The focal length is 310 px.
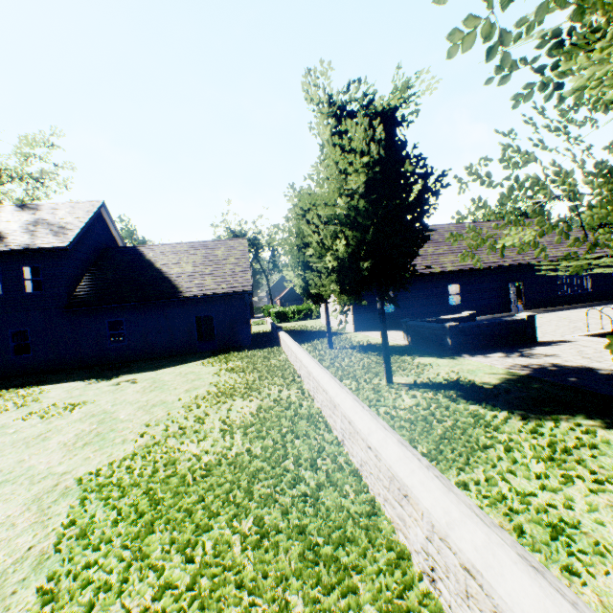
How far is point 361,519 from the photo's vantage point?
3340 millimetres

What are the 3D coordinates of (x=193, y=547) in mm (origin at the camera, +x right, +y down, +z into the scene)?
(-1155, 2473, 3146)

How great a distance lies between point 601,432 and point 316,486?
438 centimetres

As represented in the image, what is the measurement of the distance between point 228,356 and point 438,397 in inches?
438

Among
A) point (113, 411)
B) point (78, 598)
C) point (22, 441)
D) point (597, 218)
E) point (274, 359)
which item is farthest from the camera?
point (274, 359)

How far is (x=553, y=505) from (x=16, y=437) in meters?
10.1

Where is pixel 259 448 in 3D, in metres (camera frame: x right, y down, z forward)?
(-0.81, 2.44, 5.25)

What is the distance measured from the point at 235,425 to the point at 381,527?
379 centimetres

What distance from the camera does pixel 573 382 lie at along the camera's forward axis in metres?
6.79

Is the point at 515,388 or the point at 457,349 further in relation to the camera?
the point at 457,349

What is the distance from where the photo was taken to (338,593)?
2508 mm

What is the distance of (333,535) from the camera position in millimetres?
3152

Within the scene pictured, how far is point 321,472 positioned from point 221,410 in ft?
12.9

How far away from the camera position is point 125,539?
3.39 m

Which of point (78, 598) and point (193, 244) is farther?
point (193, 244)

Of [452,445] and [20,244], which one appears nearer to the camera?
[452,445]

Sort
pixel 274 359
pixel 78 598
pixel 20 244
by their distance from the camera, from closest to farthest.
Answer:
1. pixel 78 598
2. pixel 274 359
3. pixel 20 244

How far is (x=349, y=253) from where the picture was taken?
792 centimetres

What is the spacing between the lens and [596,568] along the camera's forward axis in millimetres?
2514

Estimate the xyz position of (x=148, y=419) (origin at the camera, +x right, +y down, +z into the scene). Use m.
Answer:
(-3.80, 2.71, 7.39)

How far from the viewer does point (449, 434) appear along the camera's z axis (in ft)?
16.2

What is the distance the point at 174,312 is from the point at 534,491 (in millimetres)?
18547

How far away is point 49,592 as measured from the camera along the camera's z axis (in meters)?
2.82
